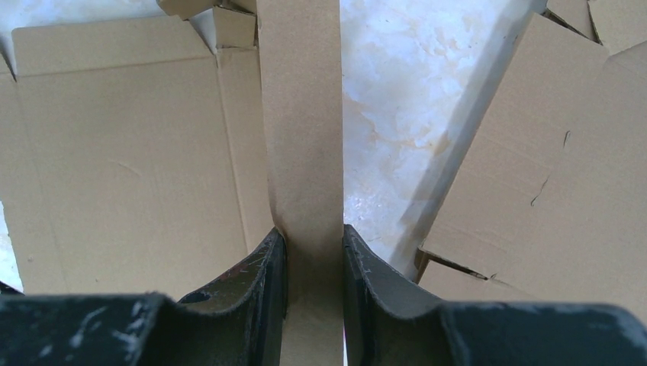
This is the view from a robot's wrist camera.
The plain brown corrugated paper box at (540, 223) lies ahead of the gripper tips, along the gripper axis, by 5.1 cm.
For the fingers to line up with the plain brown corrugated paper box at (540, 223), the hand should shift 16.1 cm to the right.
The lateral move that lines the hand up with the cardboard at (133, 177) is 13.1 cm to the left.
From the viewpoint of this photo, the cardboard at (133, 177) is 23.4 cm away.
